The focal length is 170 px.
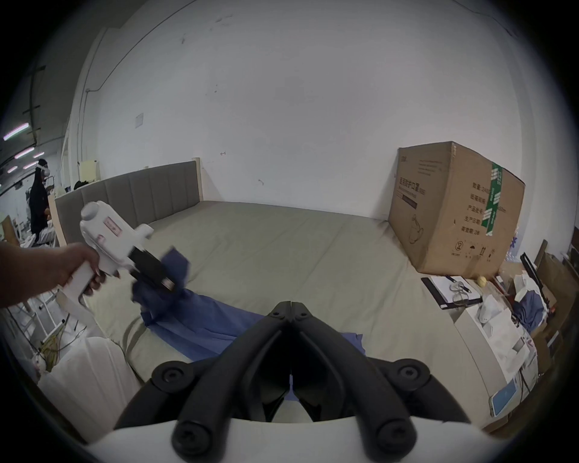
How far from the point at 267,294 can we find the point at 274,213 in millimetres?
686

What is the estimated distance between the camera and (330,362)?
5.3cm

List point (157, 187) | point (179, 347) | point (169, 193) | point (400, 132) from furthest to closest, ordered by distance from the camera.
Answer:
point (169, 193)
point (157, 187)
point (400, 132)
point (179, 347)

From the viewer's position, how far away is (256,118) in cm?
103.1

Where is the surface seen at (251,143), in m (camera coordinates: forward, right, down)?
(1.113, -0.273, -0.641)

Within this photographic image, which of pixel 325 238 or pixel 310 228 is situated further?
pixel 310 228

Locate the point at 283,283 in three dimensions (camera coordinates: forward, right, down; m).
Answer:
(0.487, -0.017, 0.152)

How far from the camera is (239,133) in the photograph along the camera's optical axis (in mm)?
1103

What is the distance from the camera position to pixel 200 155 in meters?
1.247

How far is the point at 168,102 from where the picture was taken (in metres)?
1.092

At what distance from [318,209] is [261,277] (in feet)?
2.585

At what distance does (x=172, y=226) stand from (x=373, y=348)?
3.491 ft

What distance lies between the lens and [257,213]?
1058mm

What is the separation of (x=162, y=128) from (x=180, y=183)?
827mm

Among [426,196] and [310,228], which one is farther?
[310,228]

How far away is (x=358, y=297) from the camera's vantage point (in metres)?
0.439

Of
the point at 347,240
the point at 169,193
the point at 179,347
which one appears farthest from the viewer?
the point at 169,193

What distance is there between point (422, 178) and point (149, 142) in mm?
2398

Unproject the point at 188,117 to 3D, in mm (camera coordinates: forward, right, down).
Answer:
(1128, -892, -1012)

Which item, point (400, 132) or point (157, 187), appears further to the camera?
point (157, 187)

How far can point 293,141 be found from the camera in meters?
1.043

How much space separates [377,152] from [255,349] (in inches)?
46.52

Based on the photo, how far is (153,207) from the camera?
903 mm
